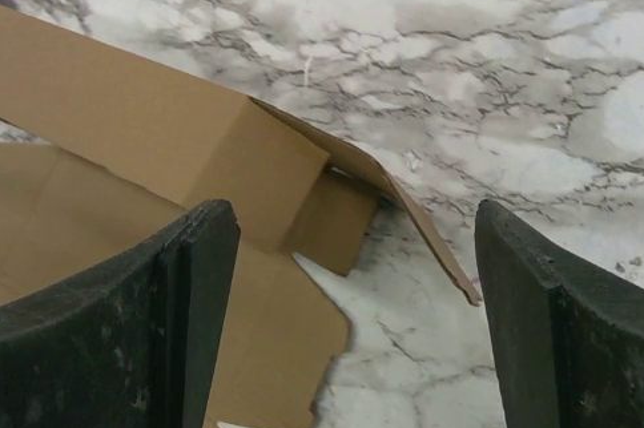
The left-right offset of the box at (168, 142) with respect to the end effector is 0.07 m left.
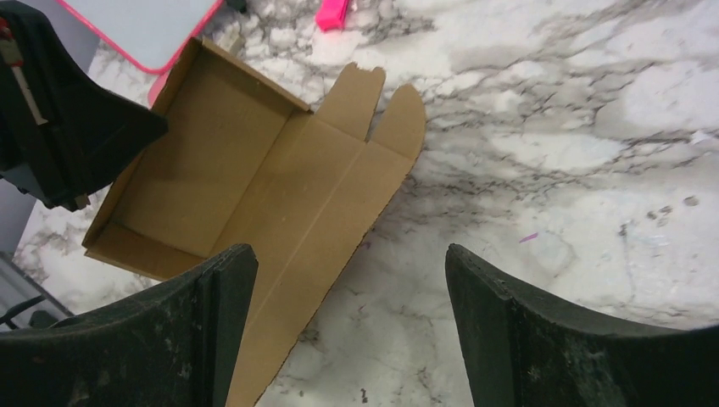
The left-right offset of the box at (265, 174) with respect to the end effector is 0.07 m left.
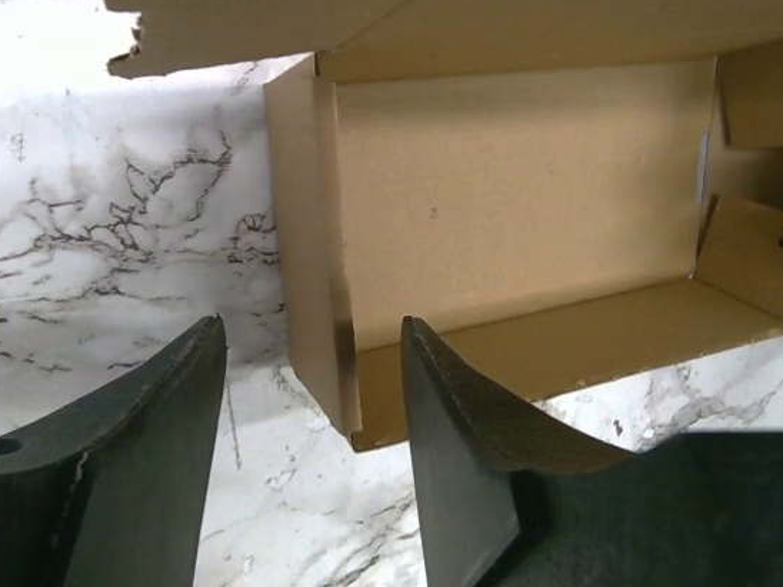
The left-right offset of the box at (586, 76) with respect to the end effector is 0.10 m right.
